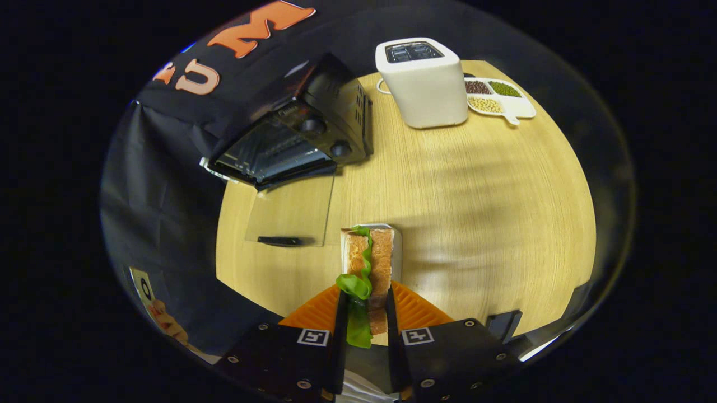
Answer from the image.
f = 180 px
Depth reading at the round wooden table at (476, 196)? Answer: 226 millimetres
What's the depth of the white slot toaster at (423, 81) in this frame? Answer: 170 millimetres
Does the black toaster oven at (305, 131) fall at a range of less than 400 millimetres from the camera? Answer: yes
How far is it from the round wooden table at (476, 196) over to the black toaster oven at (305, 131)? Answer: 255 millimetres
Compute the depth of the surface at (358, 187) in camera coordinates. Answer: 324 millimetres
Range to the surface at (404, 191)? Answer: 282 millimetres
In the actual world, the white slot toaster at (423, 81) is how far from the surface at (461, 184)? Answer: 177 millimetres
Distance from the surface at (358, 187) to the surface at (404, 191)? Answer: 84 millimetres
